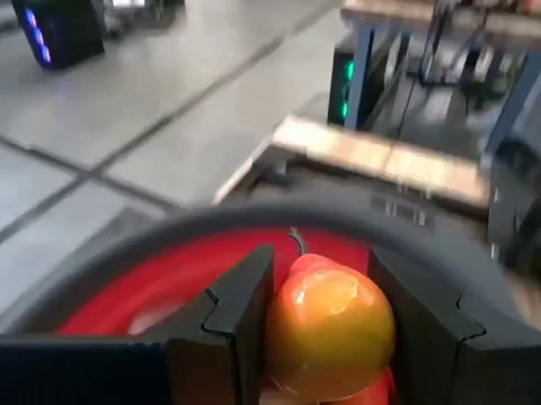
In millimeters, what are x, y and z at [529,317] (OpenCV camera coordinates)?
(263, 118, 352)

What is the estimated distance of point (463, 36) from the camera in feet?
3.726

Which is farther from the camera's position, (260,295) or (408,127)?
(408,127)

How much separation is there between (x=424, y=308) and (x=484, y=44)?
134.9cm

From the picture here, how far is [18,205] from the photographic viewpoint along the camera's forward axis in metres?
1.798

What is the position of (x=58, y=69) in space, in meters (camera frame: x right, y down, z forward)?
(-1.660, -1.047, 2.943)

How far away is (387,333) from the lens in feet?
0.266

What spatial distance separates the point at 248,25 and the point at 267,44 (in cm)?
52.9

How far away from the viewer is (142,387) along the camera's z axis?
0.036m

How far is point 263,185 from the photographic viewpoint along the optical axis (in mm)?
506

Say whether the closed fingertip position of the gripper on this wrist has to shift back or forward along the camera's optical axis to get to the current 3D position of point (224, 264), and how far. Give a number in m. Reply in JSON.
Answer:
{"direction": "forward", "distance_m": 0.067}

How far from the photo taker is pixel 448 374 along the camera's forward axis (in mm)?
62

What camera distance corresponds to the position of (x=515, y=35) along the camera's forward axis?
3.501 feet

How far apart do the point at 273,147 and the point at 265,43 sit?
313.7cm

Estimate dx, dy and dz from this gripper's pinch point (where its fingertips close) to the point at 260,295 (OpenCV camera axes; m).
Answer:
(-0.018, 0.000, -0.028)

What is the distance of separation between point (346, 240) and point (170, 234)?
0.262 feet

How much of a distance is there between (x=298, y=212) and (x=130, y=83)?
9.663 ft

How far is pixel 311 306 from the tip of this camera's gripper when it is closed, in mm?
28

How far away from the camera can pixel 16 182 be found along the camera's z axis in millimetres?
1921

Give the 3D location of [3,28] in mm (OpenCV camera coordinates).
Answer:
(-2030, -1330, 2893)

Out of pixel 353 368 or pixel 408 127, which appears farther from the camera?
pixel 408 127

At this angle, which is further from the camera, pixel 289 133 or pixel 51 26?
pixel 51 26

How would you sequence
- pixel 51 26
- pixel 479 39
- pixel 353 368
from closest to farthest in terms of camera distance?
pixel 353 368, pixel 479 39, pixel 51 26

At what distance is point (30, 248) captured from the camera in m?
1.593

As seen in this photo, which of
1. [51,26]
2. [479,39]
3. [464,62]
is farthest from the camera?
[51,26]

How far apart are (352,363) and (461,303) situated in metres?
0.027

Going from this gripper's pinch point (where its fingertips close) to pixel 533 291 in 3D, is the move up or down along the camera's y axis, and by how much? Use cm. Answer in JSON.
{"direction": "down", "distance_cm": 7.6}
